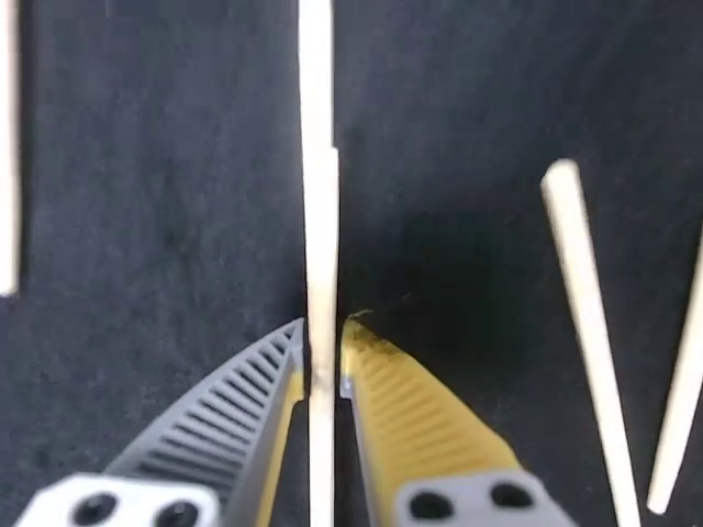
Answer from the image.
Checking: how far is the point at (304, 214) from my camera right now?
12.4 cm
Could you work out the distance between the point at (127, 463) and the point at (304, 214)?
6.6 cm
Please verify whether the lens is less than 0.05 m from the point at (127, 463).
No
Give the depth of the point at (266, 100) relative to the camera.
11.3 cm
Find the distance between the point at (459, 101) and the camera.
11.2 cm
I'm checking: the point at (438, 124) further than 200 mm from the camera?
No
